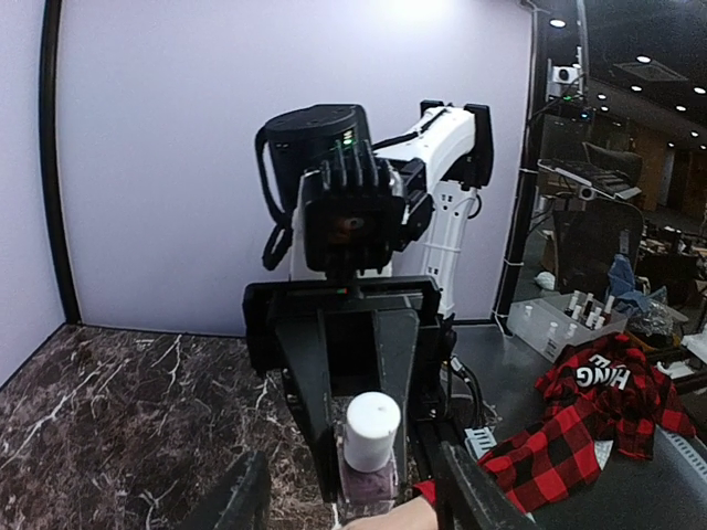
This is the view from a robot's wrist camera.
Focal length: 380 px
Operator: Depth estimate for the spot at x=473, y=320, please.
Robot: 33.1 in
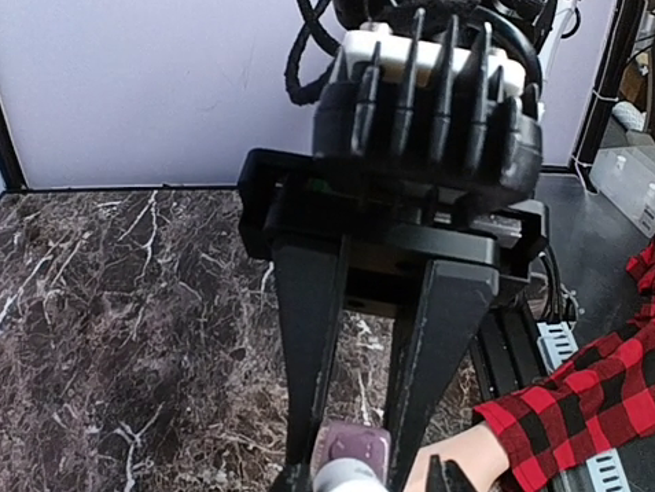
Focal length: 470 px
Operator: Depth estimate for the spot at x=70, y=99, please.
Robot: 26.0 in
